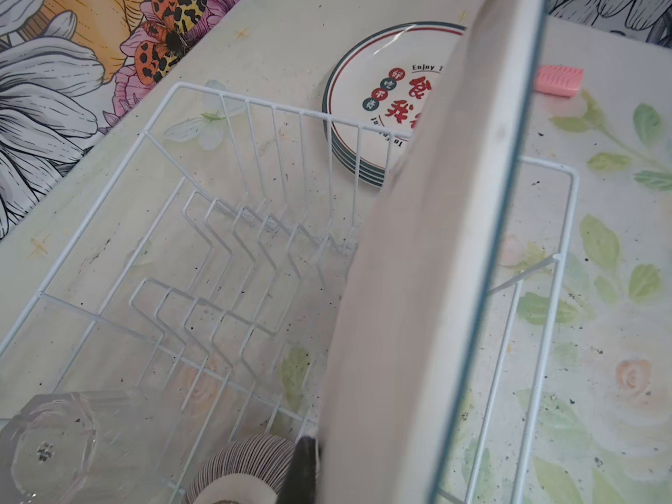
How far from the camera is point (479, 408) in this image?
0.283 meters

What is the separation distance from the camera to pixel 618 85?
0.389 m

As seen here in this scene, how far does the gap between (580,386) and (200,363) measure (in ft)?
1.082

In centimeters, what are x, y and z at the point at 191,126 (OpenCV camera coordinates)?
(-18.8, -15.1, 44.7)

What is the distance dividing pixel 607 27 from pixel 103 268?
27.36 inches

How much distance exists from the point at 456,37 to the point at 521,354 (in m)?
0.319

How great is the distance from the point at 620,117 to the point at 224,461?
0.479 metres

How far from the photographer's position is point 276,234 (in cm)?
37.0

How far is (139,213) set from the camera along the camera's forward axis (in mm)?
403

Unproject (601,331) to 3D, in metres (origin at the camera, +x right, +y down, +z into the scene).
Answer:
(0.224, 0.063, 0.295)

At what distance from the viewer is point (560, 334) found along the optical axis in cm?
29.8

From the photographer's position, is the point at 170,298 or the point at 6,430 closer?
the point at 6,430

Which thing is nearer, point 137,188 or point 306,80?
point 137,188

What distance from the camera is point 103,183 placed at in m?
0.428

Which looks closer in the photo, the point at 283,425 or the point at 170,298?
the point at 283,425

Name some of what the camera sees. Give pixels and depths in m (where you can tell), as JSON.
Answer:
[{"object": "dish rack", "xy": [179, 90]}, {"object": "clear tumbler", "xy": [52, 455]}, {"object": "ribbed bowl", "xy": [222, 497], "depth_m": 0.210}, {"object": "white dark-rimmed plate", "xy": [425, 284]}]

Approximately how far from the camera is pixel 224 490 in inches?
8.31

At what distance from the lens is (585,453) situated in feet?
0.861
